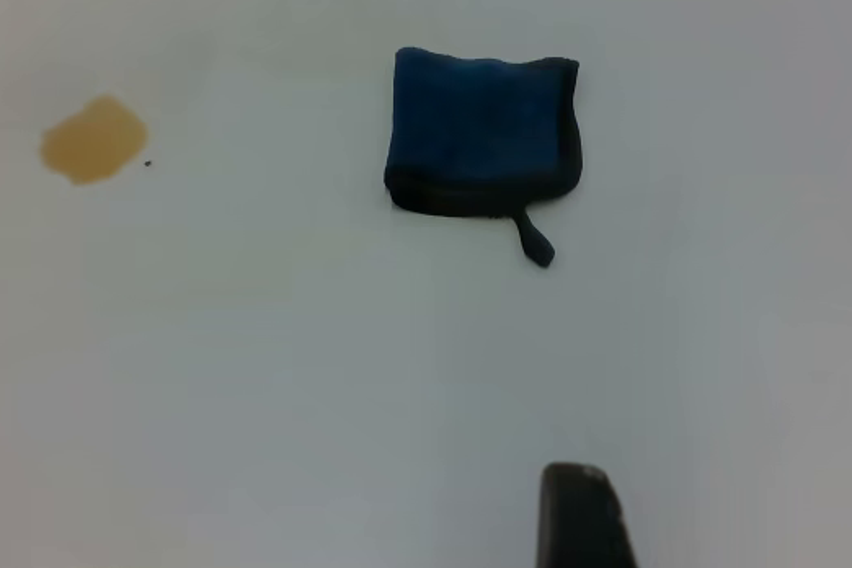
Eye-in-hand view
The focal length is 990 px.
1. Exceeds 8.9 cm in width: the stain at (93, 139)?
no
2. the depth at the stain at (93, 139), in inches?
approx. 23.8 in
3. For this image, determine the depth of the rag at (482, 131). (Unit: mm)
approx. 582 mm
